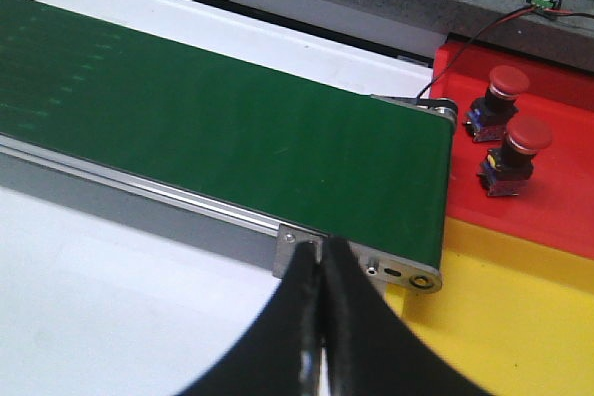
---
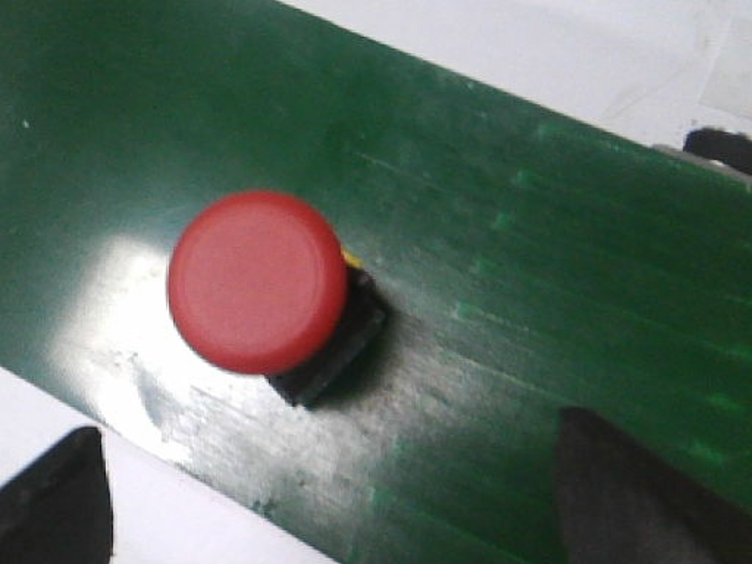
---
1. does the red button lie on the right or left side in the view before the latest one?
right
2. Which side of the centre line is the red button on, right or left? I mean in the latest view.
left
